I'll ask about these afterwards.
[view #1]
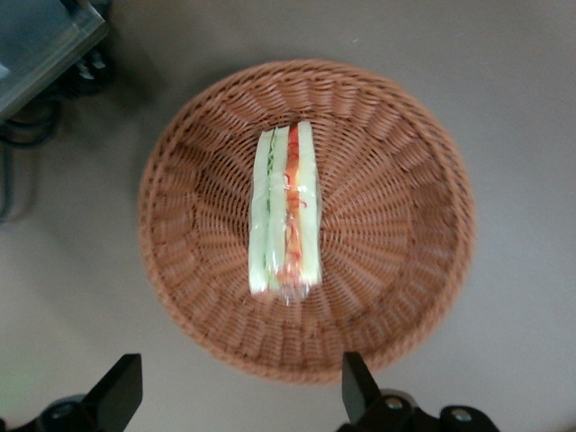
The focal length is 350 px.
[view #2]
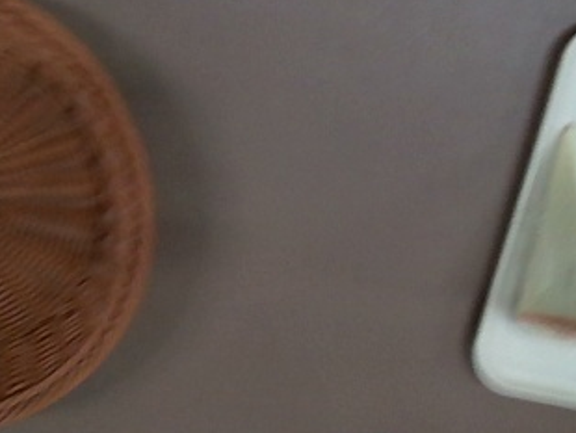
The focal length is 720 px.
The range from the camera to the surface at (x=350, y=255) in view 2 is 0.500 m.
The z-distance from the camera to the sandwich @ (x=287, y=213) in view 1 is 0.265 m.
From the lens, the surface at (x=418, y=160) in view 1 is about 0.304 m away.
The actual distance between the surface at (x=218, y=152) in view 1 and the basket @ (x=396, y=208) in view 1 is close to 0.178 m.
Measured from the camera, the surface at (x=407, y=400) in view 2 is 0.531 m away.
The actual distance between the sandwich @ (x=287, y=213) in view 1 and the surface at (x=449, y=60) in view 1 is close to 0.206 m.
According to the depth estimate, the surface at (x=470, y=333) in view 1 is 0.368 m from the camera.
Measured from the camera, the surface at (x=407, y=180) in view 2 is 0.489 m away.
